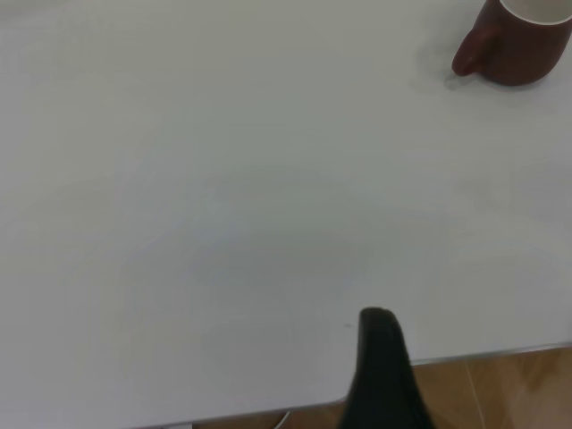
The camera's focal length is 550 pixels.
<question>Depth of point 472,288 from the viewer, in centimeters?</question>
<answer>~49.6 centimeters.</answer>
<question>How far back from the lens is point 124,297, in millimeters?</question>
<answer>~496 millimeters.</answer>
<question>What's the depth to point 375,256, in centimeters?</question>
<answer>~51.0 centimeters.</answer>
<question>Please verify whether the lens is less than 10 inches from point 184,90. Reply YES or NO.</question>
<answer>NO.</answer>
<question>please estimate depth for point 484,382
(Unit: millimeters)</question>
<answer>~1419 millimeters.</answer>
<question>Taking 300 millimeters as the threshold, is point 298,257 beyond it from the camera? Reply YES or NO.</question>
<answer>YES.</answer>
